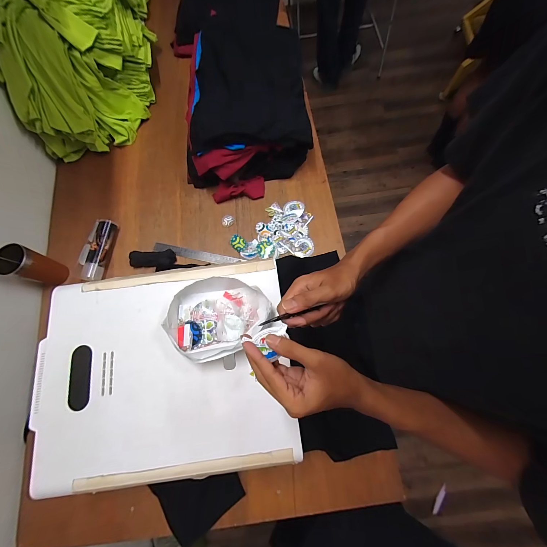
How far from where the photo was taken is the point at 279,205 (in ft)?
2.62

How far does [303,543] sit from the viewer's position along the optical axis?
816 mm

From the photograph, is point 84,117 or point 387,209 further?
point 387,209

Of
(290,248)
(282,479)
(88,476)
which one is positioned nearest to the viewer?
(88,476)

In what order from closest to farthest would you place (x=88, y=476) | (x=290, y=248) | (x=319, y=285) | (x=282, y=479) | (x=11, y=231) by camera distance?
(x=319, y=285), (x=88, y=476), (x=282, y=479), (x=290, y=248), (x=11, y=231)

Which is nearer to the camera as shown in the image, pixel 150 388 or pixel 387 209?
pixel 150 388

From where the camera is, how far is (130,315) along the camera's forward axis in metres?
0.56

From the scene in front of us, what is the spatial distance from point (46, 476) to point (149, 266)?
1.603 feet

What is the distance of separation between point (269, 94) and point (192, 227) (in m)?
0.49

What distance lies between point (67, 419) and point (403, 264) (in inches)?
26.87

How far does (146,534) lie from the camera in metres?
0.59

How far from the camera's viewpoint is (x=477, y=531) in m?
1.17

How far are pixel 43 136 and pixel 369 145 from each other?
1748 mm

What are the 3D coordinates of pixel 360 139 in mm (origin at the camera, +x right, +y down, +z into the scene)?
(607, -930, 1795)

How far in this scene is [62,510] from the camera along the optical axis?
638 mm

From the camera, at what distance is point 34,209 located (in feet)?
2.88

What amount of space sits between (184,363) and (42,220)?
80.3cm

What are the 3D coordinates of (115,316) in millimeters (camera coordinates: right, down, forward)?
(-336, 92, 557)

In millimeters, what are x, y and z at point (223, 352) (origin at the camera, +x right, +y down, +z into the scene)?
(-91, 146, 480)

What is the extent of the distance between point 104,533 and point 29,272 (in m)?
0.65

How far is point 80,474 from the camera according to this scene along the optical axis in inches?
18.87

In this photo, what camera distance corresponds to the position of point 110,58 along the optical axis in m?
0.77

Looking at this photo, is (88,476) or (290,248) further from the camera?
(290,248)
